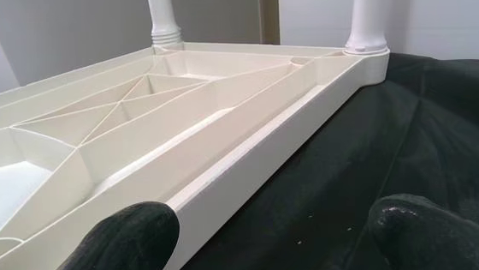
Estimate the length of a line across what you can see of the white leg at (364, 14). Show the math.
Real size ~ 3.5 cm
Edges: (353, 14), (386, 16)
Apparent size = sqrt((386 - 353)**2 + (16 - 14)**2) = 33 px
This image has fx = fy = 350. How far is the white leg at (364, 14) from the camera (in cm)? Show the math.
Depth = focal length * real size / apparent size = 350 * 3.5 / 33 = 37.1 cm
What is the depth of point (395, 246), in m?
0.088
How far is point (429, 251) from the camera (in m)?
0.075
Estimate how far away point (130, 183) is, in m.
0.166
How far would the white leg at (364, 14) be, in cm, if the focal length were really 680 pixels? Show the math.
Depth = focal length * real size / apparent size = 680 * 3.5 / 33 = 72.1 cm
